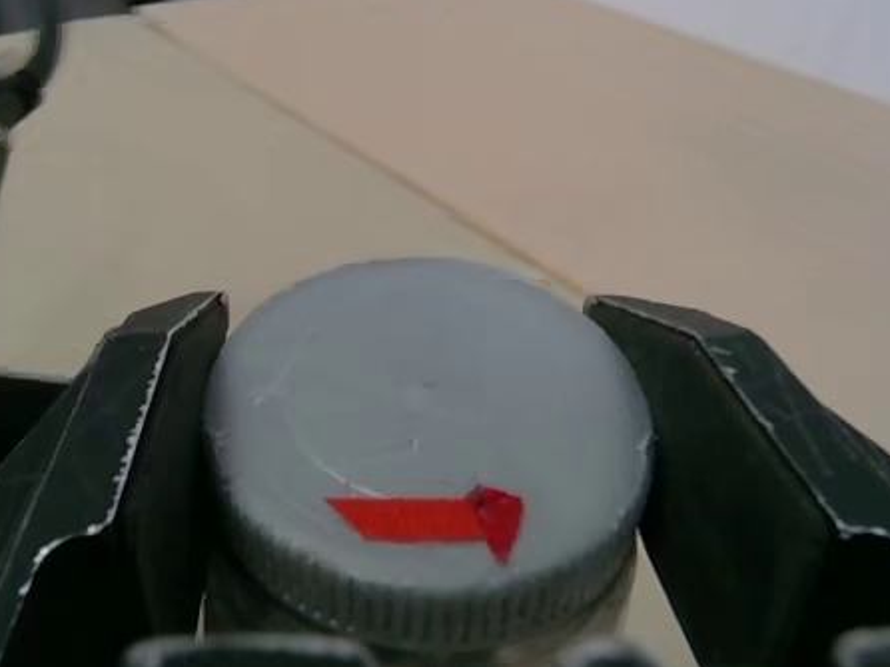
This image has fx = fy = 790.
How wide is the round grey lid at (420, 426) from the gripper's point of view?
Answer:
0.04 m
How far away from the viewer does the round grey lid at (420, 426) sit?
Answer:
0.08 m
